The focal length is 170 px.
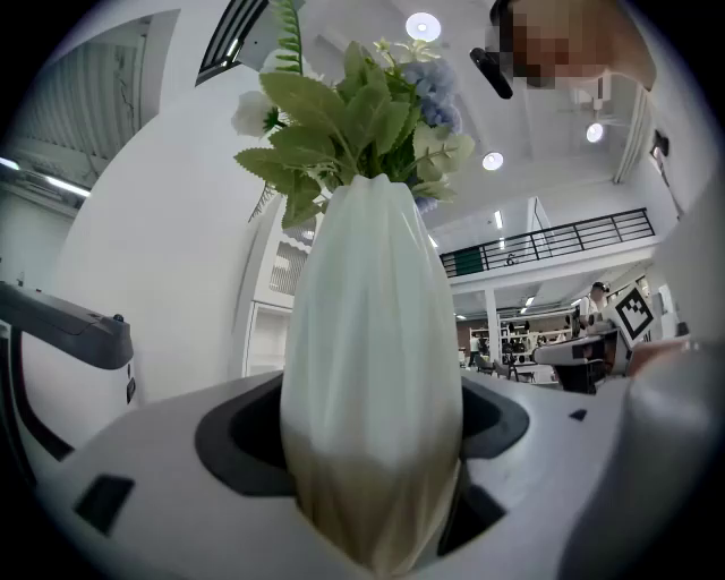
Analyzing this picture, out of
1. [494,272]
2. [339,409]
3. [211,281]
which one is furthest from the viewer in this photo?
[494,272]

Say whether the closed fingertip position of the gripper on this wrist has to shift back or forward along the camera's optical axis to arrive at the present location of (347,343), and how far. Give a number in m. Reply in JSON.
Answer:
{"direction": "back", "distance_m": 0.037}

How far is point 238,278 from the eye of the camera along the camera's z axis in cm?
80.1

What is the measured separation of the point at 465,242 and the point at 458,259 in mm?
541

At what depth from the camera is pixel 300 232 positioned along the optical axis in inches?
32.04

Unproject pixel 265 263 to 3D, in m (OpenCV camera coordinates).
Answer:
(-0.419, -0.112, 0.657)

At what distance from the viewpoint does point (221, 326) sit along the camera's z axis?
2.307 feet

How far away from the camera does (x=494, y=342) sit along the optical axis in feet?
11.654

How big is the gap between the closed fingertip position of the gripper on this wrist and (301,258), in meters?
0.795

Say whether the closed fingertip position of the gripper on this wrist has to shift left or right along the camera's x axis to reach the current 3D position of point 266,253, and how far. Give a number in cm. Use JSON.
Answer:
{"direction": "left", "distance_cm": 42.8}

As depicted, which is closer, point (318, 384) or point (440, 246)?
point (318, 384)

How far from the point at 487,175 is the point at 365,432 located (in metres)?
5.076

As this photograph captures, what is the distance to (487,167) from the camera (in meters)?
2.985

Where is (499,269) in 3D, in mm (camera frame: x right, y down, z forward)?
(3396, -532, 3685)

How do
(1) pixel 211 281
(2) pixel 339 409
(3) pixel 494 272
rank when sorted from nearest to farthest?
(2) pixel 339 409
(1) pixel 211 281
(3) pixel 494 272

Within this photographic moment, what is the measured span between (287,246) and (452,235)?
199.12 inches

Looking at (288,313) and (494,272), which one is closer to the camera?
(288,313)

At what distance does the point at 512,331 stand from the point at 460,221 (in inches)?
136.24

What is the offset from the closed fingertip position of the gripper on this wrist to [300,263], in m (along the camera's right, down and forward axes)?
(-0.322, -0.183, 0.688)

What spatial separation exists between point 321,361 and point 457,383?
0.220ft

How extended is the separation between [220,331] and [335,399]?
963 millimetres

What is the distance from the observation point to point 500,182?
312.5 centimetres

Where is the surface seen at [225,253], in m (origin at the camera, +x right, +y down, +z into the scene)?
(-0.746, -0.197, 0.759)

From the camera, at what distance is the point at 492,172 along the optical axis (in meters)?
3.012

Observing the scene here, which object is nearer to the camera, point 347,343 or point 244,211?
point 347,343

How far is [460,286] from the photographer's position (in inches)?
168.27

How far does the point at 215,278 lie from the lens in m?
0.709
